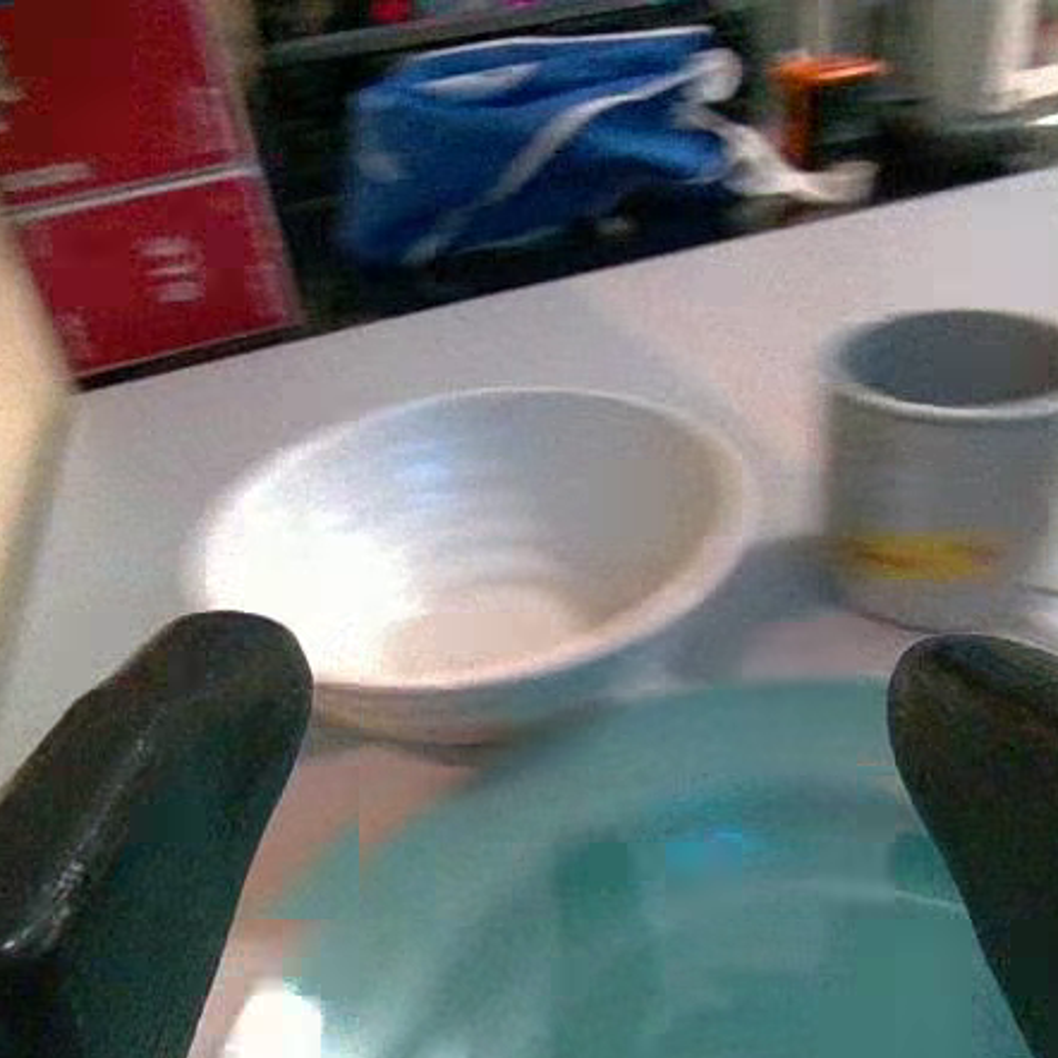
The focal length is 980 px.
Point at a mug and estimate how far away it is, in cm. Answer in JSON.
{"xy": [956, 520], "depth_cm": 28.2}
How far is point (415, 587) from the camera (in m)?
0.357
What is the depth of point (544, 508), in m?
0.349
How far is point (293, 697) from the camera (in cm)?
9.7
